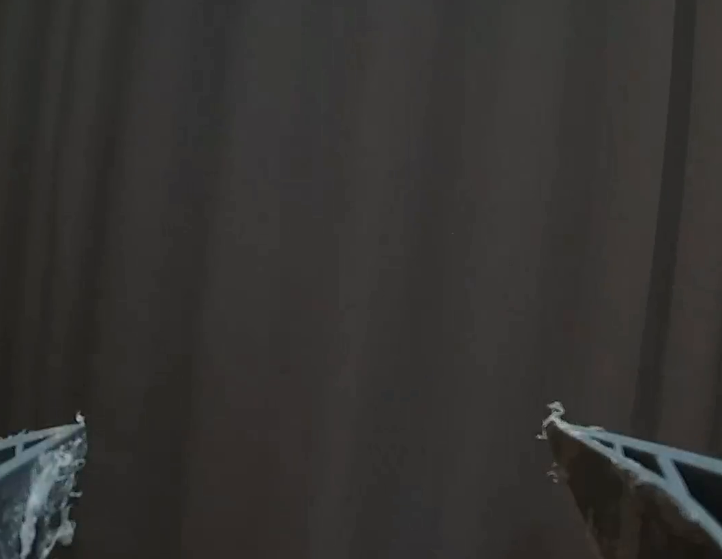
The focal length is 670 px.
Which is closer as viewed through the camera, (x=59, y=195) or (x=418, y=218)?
(x=418, y=218)

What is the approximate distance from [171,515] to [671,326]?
2.934ft

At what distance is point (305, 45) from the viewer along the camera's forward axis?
107.2cm

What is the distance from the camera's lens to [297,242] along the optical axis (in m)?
1.073

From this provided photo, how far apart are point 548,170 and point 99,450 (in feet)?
3.034

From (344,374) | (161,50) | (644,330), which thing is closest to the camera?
(644,330)

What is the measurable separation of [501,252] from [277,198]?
371 mm

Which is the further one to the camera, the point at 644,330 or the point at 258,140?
the point at 258,140

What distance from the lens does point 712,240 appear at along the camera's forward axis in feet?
2.883

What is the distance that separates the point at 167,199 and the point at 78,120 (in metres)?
0.251

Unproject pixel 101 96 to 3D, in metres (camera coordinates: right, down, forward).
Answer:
(-0.491, -0.346, 1.207)

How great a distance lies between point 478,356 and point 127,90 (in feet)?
2.573

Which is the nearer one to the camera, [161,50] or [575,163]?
[575,163]

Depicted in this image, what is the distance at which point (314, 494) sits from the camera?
1039 millimetres

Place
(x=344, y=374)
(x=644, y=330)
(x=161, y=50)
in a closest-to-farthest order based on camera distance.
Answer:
(x=644, y=330), (x=344, y=374), (x=161, y=50)

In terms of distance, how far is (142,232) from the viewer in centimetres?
116.7

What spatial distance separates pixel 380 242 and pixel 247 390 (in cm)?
33.7

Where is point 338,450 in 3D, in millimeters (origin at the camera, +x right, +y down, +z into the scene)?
(-33, 266, 1023)

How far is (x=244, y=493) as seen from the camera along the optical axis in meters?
1.103

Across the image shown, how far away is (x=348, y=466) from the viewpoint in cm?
102.5

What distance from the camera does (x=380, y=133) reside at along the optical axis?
101.3 cm

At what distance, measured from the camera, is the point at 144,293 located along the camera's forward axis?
1.168 meters

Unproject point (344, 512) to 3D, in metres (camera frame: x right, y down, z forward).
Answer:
(-0.023, 0.365, 1.031)
